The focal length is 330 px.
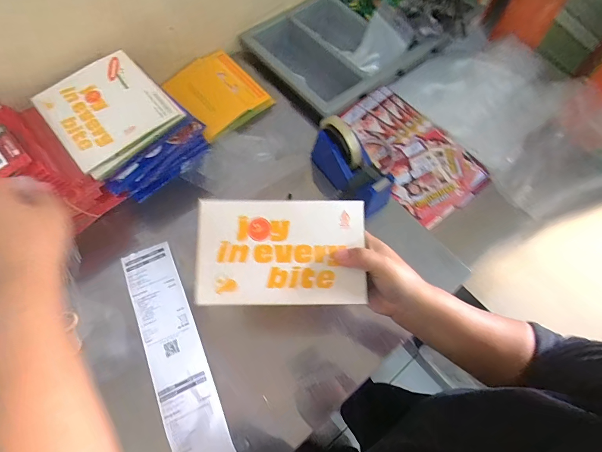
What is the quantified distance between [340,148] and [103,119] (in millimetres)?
365

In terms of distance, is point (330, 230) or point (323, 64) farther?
point (323, 64)

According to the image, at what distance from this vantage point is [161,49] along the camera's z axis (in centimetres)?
64.4

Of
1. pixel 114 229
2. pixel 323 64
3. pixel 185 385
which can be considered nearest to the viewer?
pixel 185 385

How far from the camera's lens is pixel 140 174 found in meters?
0.546

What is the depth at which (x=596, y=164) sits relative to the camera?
63.3 cm

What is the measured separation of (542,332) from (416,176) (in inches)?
13.90

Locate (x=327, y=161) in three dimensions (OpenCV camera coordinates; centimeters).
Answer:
(4.7, -11.4, 57.5)

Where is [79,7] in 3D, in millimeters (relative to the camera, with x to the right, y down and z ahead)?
(-357, -353, 530)

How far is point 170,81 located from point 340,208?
52.4cm

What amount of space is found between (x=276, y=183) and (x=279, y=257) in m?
0.295

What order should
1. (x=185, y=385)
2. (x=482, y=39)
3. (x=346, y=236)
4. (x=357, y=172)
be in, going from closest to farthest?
(x=346, y=236)
(x=185, y=385)
(x=357, y=172)
(x=482, y=39)

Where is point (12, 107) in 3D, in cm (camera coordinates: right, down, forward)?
(-45.5, -18.7, 51.8)

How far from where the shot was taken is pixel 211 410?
452 millimetres

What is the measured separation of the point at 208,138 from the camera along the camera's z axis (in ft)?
2.042

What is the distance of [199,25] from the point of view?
0.660 metres

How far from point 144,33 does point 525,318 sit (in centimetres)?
126.3

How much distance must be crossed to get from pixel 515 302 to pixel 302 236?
957 millimetres

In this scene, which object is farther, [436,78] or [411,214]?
[436,78]

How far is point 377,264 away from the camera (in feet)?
1.102

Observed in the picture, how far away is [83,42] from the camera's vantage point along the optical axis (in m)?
0.556

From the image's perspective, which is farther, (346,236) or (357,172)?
(357,172)

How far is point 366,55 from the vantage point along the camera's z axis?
0.787 meters
